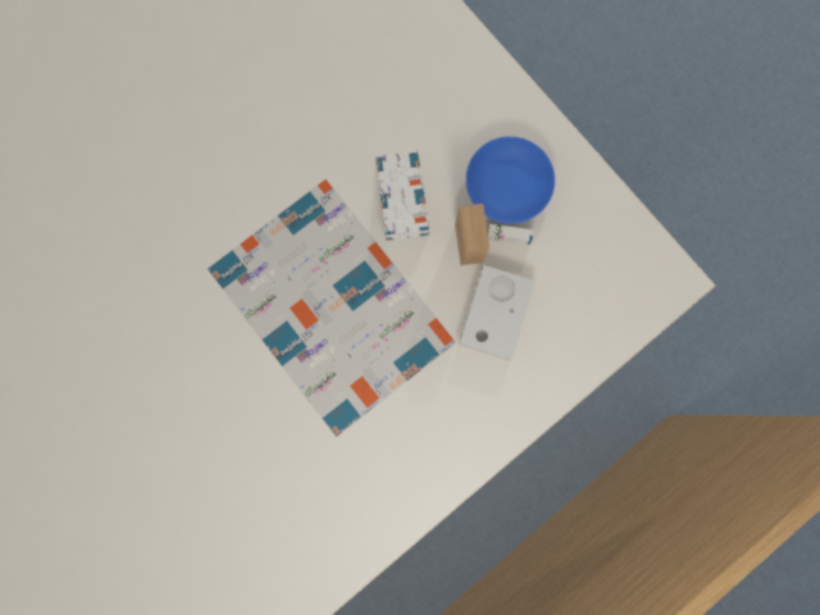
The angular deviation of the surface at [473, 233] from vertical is 90 degrees.
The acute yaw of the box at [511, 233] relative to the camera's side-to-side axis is 7 degrees.
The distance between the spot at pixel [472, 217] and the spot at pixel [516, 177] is 15.0 centimeters.
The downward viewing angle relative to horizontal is 83 degrees.
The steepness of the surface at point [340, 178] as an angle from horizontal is 0 degrees.
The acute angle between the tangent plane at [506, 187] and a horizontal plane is 0 degrees.
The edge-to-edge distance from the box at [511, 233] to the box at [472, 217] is 1.0 centimeters.
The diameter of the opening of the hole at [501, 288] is 3.6 centimeters.
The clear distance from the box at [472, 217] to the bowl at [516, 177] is 0.9 centimeters.
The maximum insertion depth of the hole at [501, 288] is 0.7 centimeters.
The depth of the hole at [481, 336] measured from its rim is 2.1 centimeters.
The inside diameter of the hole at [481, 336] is 1.7 centimeters.
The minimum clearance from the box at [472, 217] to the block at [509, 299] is 0.8 centimeters.
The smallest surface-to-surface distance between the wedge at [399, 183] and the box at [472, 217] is 3.7 centimeters.
